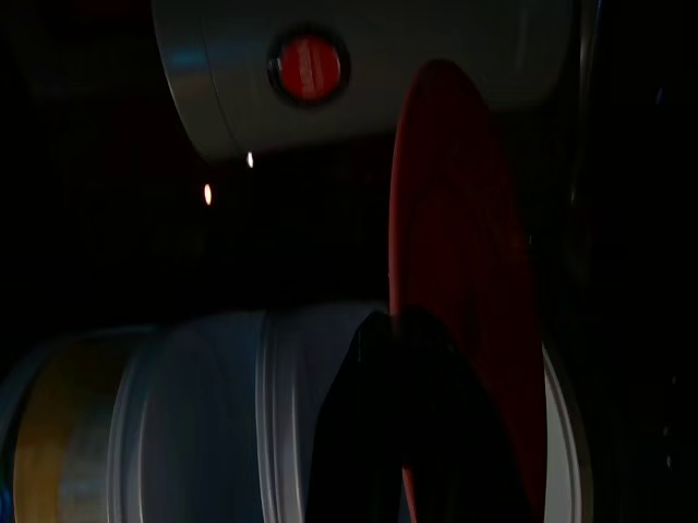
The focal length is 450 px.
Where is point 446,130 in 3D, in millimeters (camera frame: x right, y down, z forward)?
(36, -49, 165)

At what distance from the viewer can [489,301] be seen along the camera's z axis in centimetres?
19.9

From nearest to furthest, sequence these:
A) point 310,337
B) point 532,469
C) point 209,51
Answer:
1. point 532,469
2. point 209,51
3. point 310,337

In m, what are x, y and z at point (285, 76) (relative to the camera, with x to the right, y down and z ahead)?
(-0.040, -0.112, 0.267)

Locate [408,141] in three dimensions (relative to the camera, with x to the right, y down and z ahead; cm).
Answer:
(1.6, -3.4, 12.4)

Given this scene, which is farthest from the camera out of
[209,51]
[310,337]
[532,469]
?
[310,337]

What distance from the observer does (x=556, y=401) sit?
290 mm

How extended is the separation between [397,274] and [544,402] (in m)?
0.17

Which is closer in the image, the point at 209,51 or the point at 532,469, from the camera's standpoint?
the point at 532,469

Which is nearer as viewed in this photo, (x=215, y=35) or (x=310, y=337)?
(x=215, y=35)

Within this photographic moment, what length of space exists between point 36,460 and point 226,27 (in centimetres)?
30.9

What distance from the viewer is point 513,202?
0.735 feet

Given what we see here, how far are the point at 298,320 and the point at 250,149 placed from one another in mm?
145

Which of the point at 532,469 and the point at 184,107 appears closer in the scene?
the point at 532,469

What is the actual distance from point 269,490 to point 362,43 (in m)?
0.28

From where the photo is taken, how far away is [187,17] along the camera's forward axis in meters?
0.25

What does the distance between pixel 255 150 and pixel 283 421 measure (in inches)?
7.54

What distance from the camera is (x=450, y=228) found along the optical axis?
0.17 meters

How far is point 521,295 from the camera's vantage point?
0.23 m

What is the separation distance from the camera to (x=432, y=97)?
0.488ft

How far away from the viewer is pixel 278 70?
264 mm

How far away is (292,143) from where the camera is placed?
12.57 inches

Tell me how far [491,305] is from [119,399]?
10.15 inches
